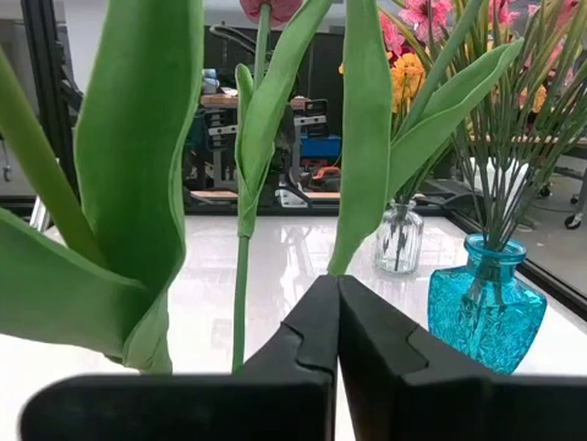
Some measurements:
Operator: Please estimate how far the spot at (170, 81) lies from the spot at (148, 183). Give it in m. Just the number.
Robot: 0.020
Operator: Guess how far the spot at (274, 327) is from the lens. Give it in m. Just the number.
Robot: 0.409
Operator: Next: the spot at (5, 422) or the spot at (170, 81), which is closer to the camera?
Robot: spot at (170, 81)
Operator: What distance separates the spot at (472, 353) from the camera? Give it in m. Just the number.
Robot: 0.309
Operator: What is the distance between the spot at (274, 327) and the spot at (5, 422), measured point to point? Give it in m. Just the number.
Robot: 0.228
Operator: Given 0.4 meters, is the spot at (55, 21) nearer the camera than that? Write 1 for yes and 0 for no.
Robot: 0
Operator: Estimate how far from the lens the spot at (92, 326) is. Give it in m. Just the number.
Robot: 0.080
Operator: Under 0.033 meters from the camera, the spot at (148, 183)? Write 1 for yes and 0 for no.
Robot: 0
